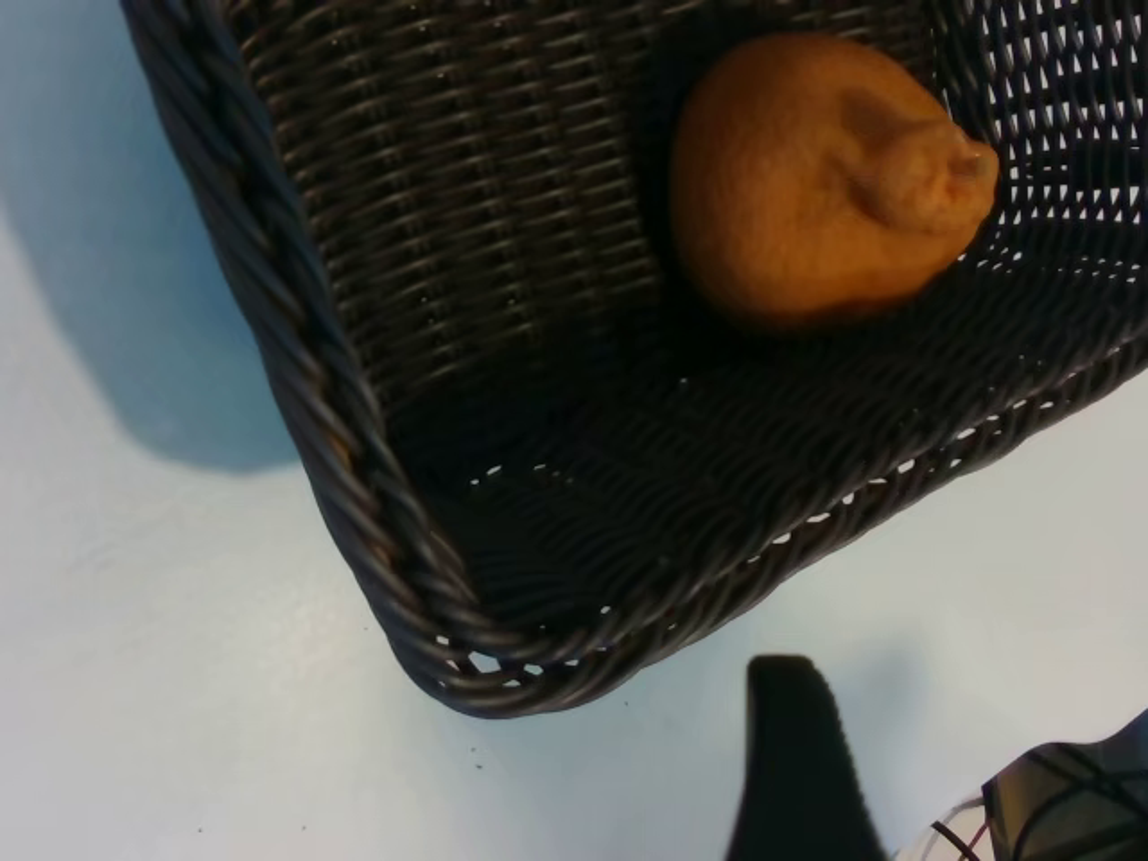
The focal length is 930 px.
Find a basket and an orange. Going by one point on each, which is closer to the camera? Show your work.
Basket: at (268, 287), depth ≈ 12.4 cm
Orange: at (818, 180), depth ≈ 17.9 cm
Depths: 12.4 < 17.9
Answer: basket
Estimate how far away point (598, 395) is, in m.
0.194
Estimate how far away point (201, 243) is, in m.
0.157
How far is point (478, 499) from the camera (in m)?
0.181
